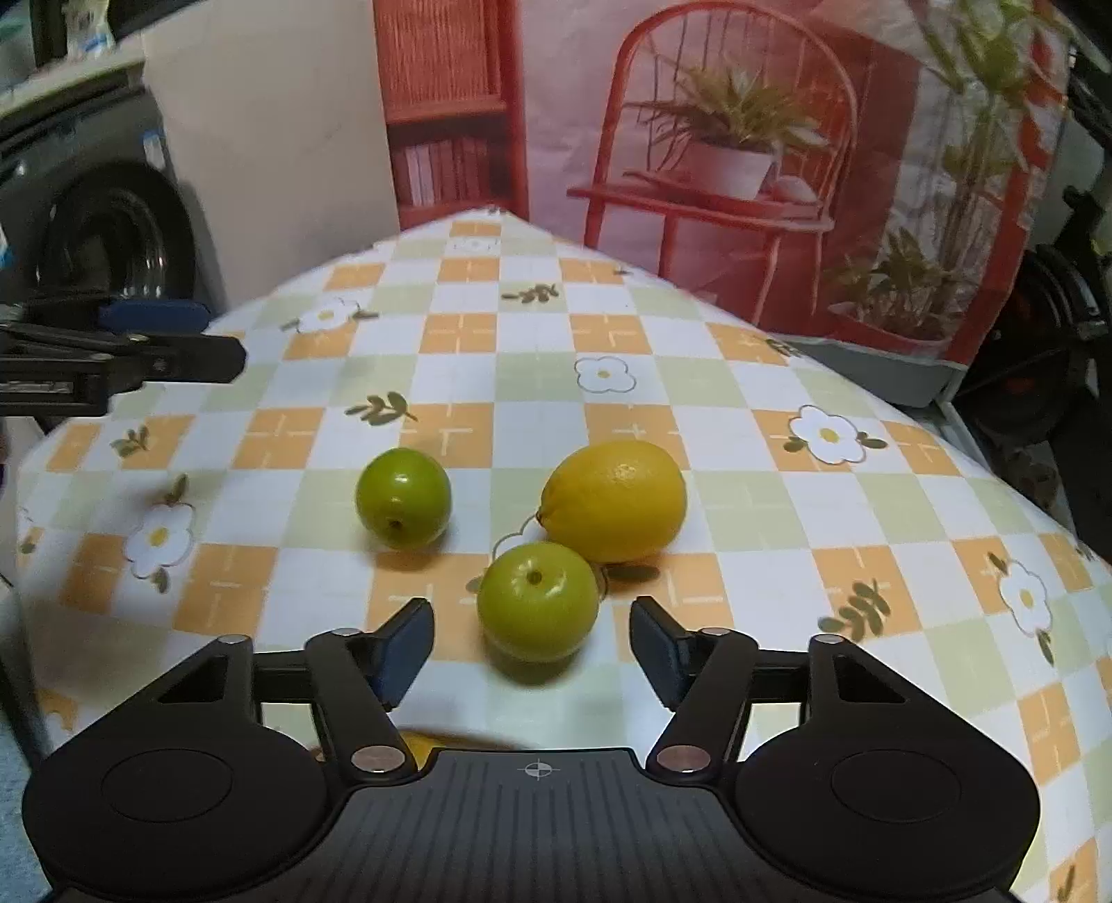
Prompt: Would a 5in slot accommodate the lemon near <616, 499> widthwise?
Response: yes

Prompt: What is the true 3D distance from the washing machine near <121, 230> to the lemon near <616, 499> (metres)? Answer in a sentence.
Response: Measured in 3D, the distance from the washing machine near <121, 230> to the lemon near <616, 499> is 1.246m.

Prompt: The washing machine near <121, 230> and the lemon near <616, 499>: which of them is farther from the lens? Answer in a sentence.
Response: Ranking the washing machine near <121, 230> and the lemon near <616, 499> by depth, the farther comes out as the washing machine.

